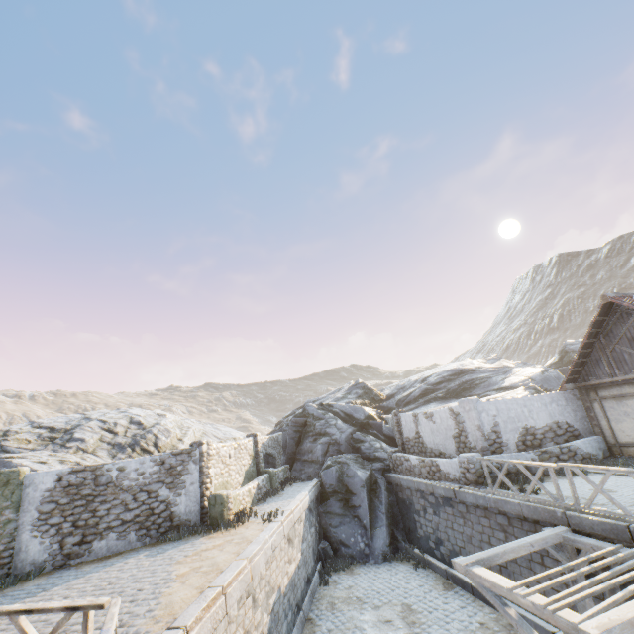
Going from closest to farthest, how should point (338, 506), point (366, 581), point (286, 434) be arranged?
1. point (366, 581)
2. point (338, 506)
3. point (286, 434)

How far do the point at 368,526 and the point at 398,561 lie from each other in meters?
1.91

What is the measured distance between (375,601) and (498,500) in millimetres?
5990

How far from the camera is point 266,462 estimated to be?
19844mm

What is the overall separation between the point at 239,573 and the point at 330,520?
10.0 m

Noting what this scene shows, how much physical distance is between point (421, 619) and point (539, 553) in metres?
4.41

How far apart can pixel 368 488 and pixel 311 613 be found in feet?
21.0

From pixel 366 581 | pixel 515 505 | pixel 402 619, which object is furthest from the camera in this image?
pixel 366 581

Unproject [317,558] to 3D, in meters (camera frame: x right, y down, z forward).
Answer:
(0.02, 11.28, 14.83)

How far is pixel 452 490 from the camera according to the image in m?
12.5

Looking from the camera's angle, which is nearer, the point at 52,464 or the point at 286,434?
the point at 52,464

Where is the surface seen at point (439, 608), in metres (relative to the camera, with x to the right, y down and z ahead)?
(4.12, 9.82, 10.67)

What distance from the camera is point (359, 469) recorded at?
58.3ft

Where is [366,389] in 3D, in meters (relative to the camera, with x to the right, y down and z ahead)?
(4.63, 6.87, 29.91)

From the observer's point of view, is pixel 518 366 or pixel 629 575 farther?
pixel 518 366

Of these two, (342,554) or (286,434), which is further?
(286,434)

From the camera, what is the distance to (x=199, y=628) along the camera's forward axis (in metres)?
5.76

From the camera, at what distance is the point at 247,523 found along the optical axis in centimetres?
1200

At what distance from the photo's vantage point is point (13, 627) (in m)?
6.76

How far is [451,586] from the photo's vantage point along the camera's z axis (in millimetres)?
11844

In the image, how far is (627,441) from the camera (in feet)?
39.4

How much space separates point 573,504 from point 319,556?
38.0 feet

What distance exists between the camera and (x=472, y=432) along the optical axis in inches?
515
